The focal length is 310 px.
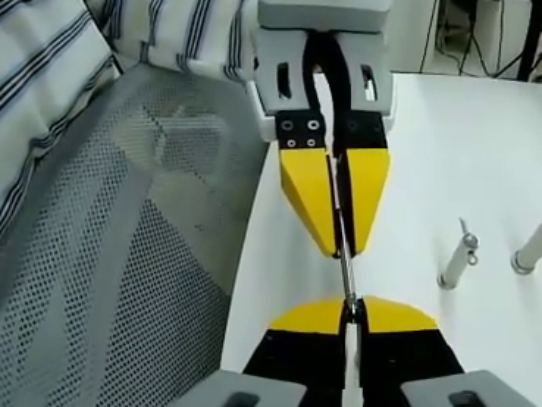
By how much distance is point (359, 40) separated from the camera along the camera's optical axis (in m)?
0.16

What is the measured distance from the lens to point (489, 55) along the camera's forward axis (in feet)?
5.04

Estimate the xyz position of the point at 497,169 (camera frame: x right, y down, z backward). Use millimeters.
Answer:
(251, -32, -281)

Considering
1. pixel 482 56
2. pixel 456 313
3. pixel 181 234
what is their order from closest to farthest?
pixel 456 313 → pixel 181 234 → pixel 482 56

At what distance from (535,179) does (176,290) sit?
1.284 feet

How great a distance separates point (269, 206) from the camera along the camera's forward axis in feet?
1.02

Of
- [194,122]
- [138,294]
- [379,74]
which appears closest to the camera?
[379,74]

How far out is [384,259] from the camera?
25.0 cm

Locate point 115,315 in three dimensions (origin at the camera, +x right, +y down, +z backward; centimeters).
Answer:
(-12.4, 8.8, -20.9)

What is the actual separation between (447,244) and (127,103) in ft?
1.04

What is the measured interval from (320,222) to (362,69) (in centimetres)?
9.1

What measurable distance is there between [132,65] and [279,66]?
0.20 metres

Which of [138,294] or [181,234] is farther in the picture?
[181,234]

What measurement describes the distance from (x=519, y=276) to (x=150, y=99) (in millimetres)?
379

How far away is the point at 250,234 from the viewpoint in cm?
29.3

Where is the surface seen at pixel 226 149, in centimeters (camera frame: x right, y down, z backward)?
(-5.0, -5.9, -34.4)

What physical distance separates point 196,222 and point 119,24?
0.22 meters

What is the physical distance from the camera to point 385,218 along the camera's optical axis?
27.6 cm

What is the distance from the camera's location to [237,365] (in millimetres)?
216

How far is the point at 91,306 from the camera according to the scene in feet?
0.64

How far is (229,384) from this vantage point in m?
0.06

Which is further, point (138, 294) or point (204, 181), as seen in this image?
point (204, 181)

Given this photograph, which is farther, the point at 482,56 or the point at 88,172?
the point at 482,56
